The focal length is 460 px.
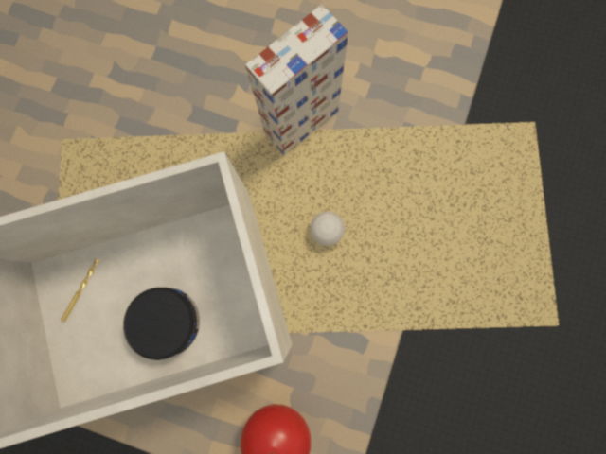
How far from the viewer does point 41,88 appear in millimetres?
632

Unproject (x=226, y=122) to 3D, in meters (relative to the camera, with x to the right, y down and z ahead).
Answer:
(-0.103, -0.141, 0.618)

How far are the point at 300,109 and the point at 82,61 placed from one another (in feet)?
1.130

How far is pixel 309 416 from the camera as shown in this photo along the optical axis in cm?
55.5

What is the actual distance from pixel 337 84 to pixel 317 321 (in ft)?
0.936

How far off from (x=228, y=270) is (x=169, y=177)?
7.21 inches

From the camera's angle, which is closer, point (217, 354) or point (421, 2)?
point (217, 354)

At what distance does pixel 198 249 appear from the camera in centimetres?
58.6

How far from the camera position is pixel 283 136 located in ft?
1.778

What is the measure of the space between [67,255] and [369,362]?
15.98 inches

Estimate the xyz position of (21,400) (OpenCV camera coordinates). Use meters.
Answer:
(-0.304, 0.187, 0.495)

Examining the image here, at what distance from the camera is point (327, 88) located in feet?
1.685

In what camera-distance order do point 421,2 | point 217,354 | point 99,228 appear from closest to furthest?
point 99,228, point 217,354, point 421,2

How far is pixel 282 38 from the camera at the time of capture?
43.2 cm

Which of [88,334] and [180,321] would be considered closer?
[180,321]

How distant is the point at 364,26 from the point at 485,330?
1.116 m

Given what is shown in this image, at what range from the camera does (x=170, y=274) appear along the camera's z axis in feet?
1.909

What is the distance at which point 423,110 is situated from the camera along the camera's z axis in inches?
24.18

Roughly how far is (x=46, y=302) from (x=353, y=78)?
495 millimetres

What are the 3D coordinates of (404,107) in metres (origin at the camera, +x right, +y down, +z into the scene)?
(0.137, -0.161, 0.615)

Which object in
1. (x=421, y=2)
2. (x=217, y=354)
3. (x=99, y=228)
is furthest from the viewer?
(x=421, y=2)

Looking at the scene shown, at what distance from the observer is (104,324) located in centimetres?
57.4
